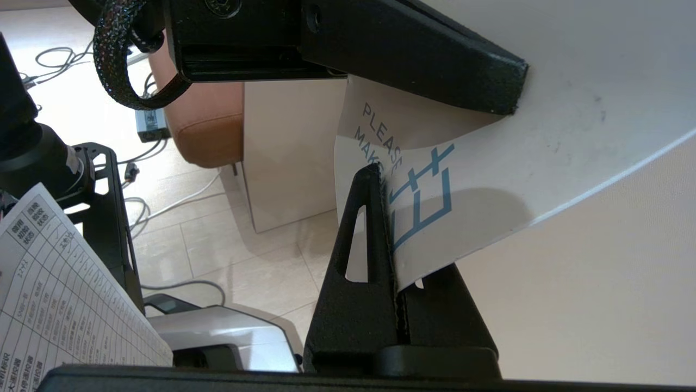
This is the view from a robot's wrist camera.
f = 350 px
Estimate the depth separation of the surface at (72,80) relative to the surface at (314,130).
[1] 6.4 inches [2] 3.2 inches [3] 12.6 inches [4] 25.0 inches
[4] 25.0 inches
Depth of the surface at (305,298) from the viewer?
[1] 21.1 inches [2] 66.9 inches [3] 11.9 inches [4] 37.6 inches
[4] 37.6 inches
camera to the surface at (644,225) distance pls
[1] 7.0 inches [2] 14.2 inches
[2] 14.2 inches
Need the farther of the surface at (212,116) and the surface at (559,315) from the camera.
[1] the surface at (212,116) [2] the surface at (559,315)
[1] the surface at (212,116)
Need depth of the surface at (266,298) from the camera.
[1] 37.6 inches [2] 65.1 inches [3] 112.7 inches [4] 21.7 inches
[1] 37.6 inches
